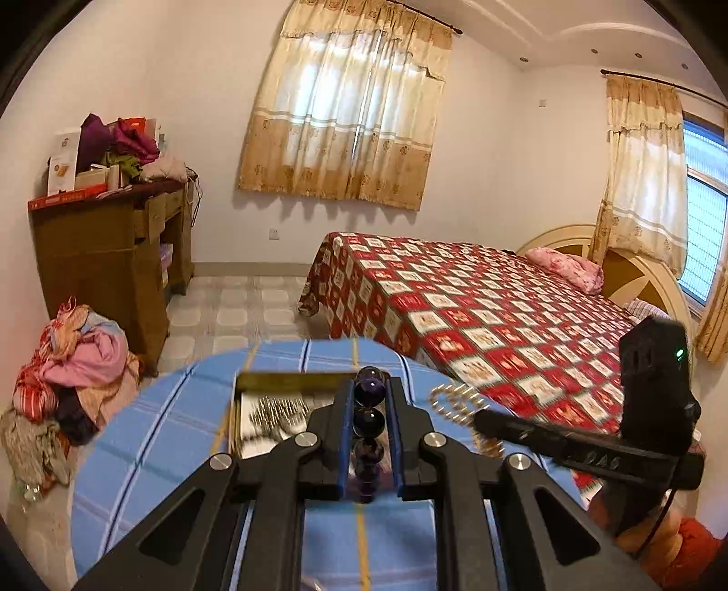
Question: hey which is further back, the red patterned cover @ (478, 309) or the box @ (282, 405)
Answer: My answer is the red patterned cover.

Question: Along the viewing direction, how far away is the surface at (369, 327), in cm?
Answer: The depth is 89.0 cm.

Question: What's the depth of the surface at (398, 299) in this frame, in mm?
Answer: Depth: 750 mm.

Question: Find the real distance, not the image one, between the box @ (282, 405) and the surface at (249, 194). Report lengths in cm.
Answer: That's roughly 196.3 cm.

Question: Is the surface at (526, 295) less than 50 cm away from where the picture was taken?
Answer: no

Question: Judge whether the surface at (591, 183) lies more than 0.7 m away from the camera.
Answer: yes

